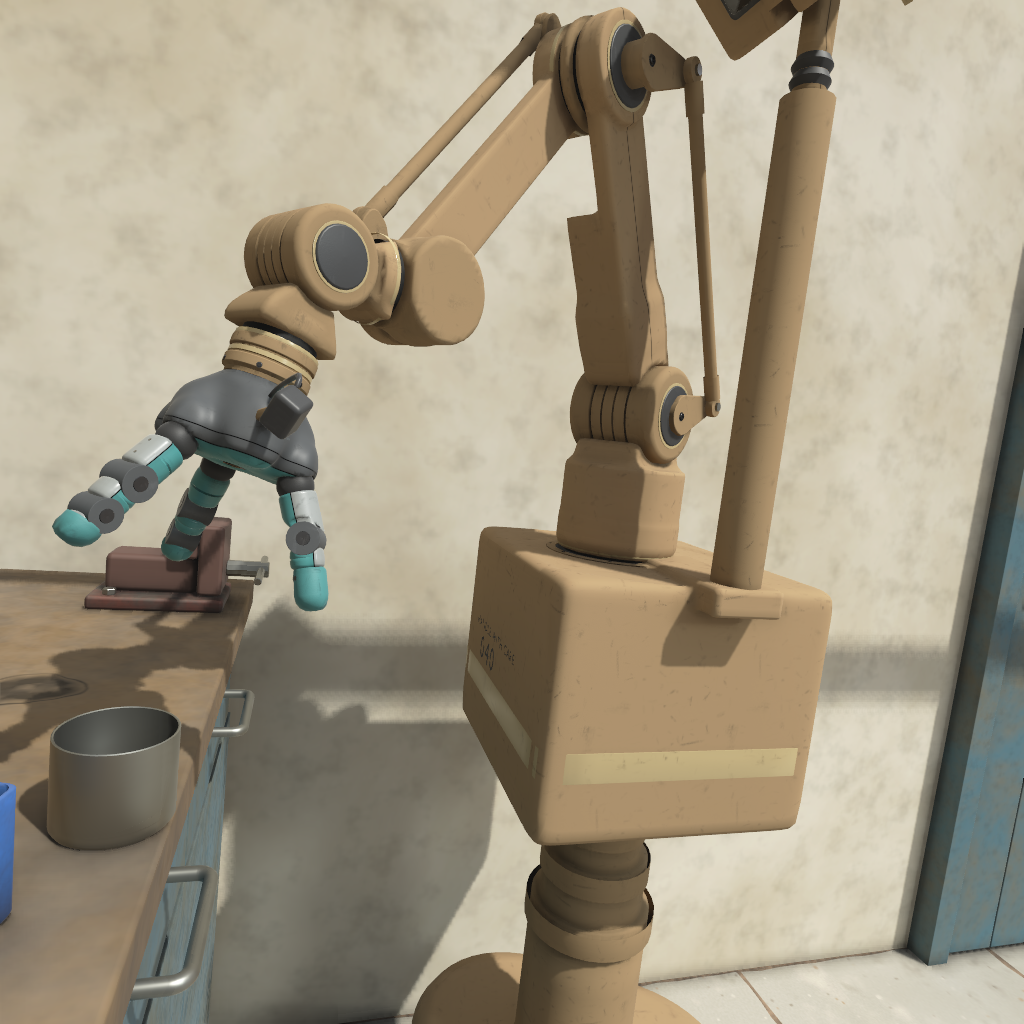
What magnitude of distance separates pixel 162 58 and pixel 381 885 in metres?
1.416

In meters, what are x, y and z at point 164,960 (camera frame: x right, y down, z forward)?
(-0.304, 0.392, 0.605)

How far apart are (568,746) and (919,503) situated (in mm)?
1199

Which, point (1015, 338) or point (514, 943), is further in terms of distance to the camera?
point (1015, 338)

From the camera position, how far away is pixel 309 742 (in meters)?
1.215

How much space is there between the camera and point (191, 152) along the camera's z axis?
1042 millimetres

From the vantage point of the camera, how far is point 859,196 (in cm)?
137.1

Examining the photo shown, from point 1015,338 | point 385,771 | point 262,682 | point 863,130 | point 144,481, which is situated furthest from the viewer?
point 1015,338

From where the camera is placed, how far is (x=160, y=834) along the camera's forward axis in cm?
43.4

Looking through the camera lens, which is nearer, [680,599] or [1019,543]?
[680,599]

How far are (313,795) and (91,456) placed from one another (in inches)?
26.74

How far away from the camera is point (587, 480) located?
0.820m

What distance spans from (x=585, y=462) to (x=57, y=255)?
83.9 centimetres

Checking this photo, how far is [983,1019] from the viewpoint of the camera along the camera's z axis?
4.899 ft

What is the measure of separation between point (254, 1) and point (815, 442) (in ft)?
4.095

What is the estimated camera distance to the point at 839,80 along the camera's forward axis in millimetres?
1325

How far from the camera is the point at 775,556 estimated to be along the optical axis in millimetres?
1432

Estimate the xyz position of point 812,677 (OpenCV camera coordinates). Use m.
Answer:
(0.336, 0.185, 0.774)

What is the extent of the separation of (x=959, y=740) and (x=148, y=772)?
5.799 ft

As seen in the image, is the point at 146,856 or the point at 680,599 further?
the point at 680,599

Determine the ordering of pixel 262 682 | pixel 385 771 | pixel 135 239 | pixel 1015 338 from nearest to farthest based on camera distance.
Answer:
1. pixel 135 239
2. pixel 262 682
3. pixel 385 771
4. pixel 1015 338

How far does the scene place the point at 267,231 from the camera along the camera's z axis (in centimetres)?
47.3

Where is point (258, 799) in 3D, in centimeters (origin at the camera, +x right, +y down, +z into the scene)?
(-44.1, 50.1, 120.3)
